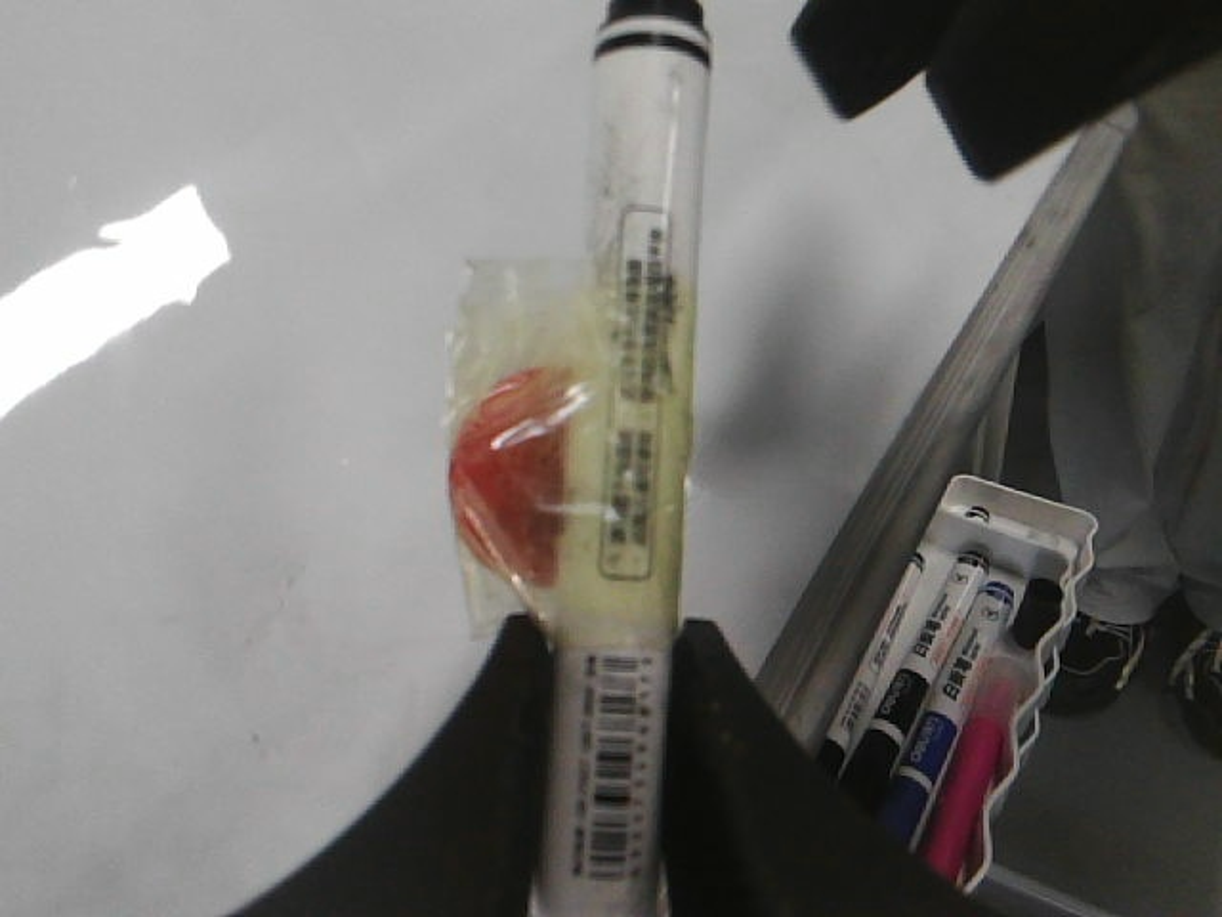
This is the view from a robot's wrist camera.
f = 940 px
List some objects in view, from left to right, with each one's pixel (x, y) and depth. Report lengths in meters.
- blue marker: [902, 812]; 0.387 m
- red marker: [974, 765]; 0.396 m

